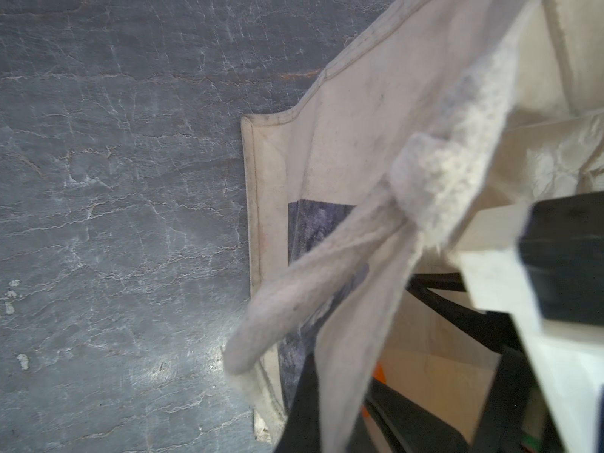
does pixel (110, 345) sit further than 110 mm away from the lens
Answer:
Yes
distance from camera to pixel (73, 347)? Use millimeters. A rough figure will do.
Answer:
Roughly 263 mm
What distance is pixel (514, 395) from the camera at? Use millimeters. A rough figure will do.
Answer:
Roughly 100 mm
